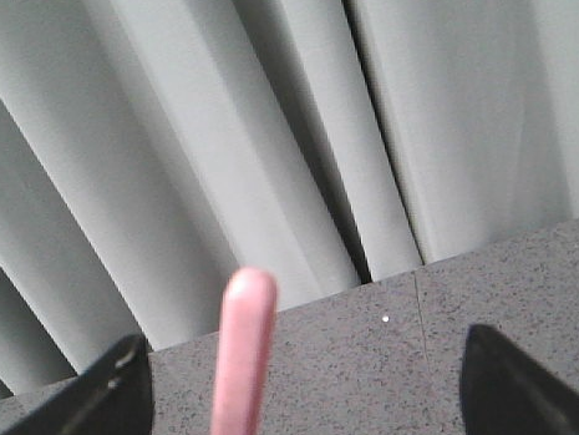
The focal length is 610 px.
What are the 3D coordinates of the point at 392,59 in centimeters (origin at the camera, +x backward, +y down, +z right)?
(-39.8, -10.3, 6.8)

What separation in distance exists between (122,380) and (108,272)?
41.7cm

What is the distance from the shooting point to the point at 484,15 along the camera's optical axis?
16.15 inches

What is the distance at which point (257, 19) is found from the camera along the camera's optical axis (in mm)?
424

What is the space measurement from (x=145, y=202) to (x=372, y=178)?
7.12 inches

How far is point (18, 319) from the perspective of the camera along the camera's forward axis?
55.4 centimetres

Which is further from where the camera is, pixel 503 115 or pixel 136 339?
pixel 503 115

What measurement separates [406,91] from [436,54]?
0.031m

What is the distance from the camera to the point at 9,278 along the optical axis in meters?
0.547

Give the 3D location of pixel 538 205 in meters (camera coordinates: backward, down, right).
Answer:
(-0.470, -0.010, 0.192)

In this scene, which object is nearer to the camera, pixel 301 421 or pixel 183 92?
pixel 301 421

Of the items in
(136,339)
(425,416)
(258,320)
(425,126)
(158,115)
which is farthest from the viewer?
(158,115)

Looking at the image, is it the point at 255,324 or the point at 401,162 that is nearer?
the point at 255,324

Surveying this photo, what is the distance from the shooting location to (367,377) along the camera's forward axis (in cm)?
38.4

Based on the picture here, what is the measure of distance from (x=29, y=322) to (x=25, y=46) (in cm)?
25.8

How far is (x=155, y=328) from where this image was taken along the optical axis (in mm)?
516

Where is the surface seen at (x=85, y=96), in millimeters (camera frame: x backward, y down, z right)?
(-448, -88, -148)

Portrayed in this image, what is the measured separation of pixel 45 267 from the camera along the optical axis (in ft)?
1.691

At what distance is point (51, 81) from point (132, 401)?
0.383 meters

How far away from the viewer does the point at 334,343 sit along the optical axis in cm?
42.8

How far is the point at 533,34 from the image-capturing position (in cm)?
42.1

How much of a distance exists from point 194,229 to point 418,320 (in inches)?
8.02

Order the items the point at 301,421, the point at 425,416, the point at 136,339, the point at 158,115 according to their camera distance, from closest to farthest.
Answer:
1. the point at 136,339
2. the point at 425,416
3. the point at 301,421
4. the point at 158,115
